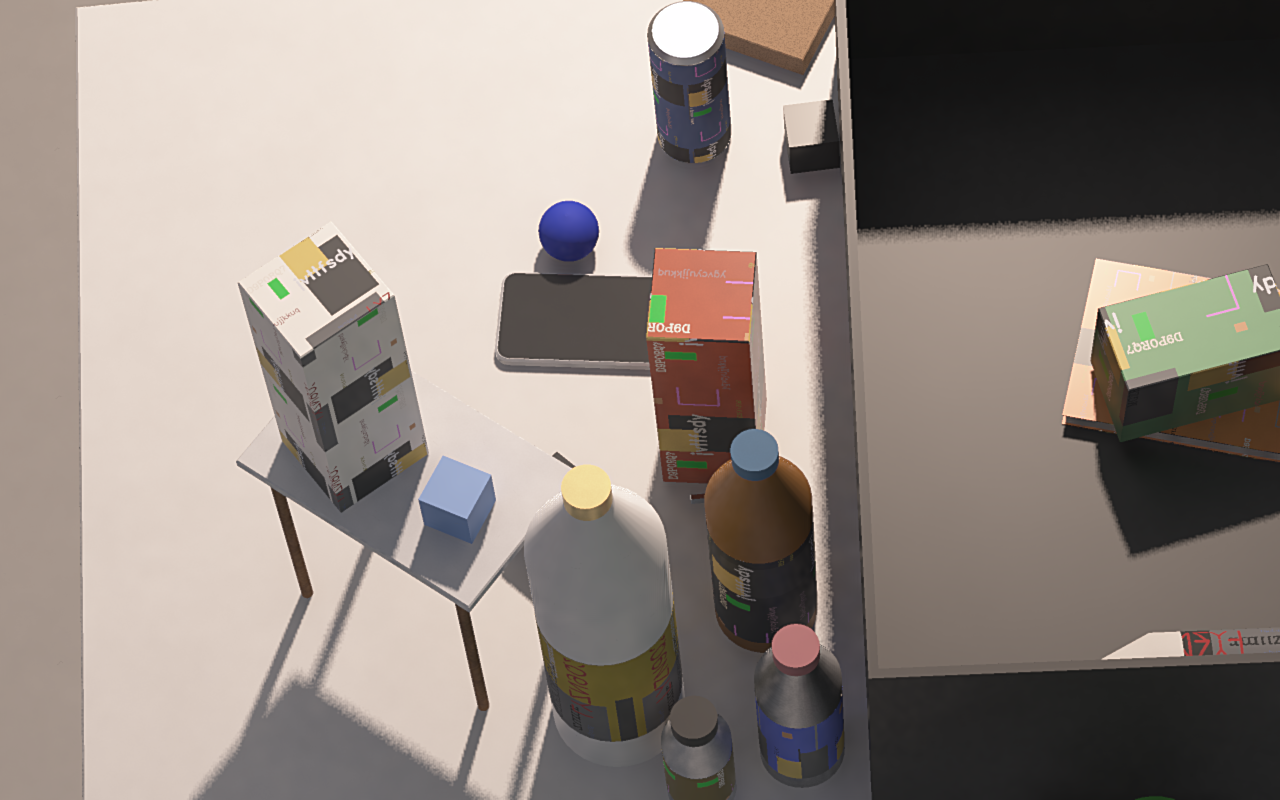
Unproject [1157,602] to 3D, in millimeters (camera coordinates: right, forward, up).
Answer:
(344, 2792, -135)

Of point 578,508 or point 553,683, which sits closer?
point 578,508

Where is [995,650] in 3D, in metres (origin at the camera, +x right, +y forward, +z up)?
(0.236, 2.782, -0.166)

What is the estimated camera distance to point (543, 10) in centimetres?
305.7

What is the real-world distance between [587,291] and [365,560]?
252mm

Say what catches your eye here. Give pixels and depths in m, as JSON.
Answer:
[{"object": "bottle", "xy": [698, 752], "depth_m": 2.662}, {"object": "block", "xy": [811, 136], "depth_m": 2.948}]

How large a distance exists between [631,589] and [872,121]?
1.843ft

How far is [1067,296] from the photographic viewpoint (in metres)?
2.910

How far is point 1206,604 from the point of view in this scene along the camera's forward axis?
278.9 cm

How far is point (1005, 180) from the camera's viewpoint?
9.708 ft

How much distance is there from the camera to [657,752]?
9.055 feet

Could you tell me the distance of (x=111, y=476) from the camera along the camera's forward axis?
9.480 ft

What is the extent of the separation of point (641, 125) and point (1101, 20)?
335 mm

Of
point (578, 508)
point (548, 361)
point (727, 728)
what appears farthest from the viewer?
point (548, 361)

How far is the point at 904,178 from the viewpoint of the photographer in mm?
2965

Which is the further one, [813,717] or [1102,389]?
[1102,389]

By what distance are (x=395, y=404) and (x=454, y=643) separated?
0.272 meters

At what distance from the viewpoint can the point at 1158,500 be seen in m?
2.829
